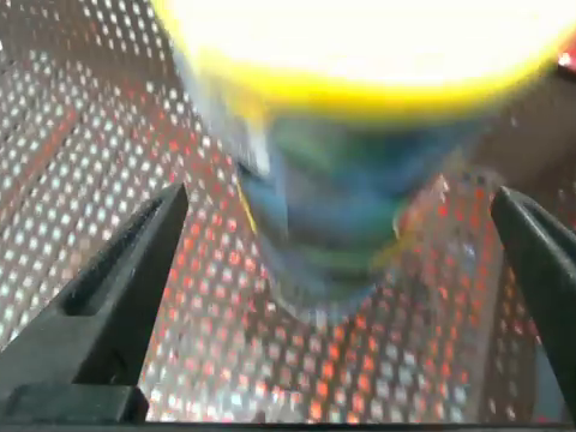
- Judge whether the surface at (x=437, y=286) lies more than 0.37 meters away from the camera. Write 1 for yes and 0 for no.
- 0
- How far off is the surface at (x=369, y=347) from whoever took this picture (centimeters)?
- I'd estimate 23.6 centimeters.
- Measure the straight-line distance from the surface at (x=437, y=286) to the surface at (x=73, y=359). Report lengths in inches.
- It comes to 8.6 inches.
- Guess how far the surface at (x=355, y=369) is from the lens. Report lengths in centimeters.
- Depth: 23.2 centimeters.
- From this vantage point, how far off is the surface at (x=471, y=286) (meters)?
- The camera is 0.243 meters from the surface at (x=471, y=286).
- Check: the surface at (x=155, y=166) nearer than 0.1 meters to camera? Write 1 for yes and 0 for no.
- 0
